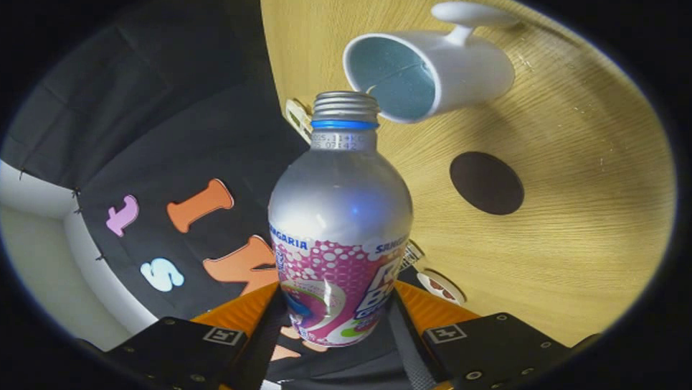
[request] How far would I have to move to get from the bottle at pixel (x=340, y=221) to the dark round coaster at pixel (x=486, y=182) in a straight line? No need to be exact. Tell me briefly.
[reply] Somewhere around 172 mm.
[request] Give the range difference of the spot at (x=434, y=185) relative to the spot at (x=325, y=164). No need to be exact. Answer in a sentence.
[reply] It's 173 mm deeper.
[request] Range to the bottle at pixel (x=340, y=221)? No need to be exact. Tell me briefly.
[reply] 79 mm, roughly.
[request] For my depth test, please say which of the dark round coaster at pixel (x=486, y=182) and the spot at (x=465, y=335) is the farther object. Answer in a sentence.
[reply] I'd go with the dark round coaster at pixel (x=486, y=182).
